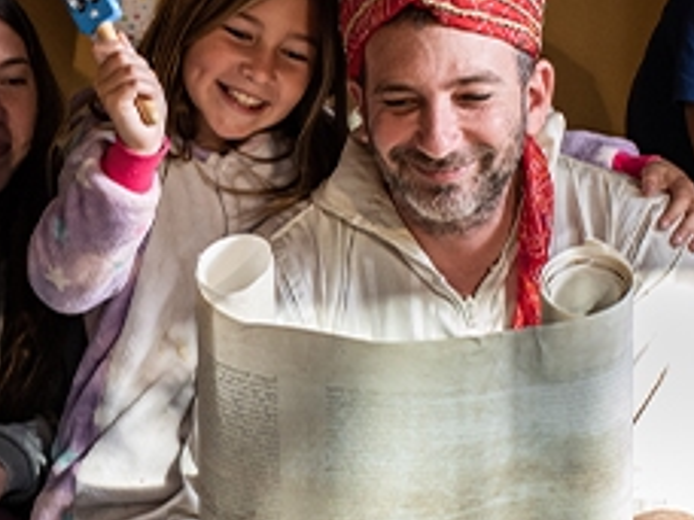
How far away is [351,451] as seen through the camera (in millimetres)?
1603

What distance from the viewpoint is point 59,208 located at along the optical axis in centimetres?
222

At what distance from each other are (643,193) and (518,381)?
0.70 meters

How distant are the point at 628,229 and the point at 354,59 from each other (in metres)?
0.33

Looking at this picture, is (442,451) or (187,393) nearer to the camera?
(442,451)

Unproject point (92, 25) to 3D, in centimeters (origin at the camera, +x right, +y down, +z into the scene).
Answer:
(-23, -21, 200)

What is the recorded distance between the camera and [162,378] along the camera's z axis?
2.28 meters

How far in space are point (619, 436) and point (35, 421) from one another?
1003mm

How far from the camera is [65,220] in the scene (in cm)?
220

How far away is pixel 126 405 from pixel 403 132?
44 centimetres

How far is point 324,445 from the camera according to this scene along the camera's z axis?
1604mm

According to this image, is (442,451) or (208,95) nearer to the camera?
(442,451)

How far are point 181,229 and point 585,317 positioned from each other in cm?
76

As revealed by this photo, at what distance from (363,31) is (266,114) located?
241 millimetres

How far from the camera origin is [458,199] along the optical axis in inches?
82.2

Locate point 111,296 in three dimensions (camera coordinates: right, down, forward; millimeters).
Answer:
(-244, 38, 2296)

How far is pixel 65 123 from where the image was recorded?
2.50 m

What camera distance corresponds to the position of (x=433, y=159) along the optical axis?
6.72ft

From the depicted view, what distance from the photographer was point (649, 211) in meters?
2.25

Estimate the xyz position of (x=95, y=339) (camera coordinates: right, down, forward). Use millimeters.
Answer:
(-264, 84, 2334)

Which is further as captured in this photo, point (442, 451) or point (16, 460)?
point (16, 460)
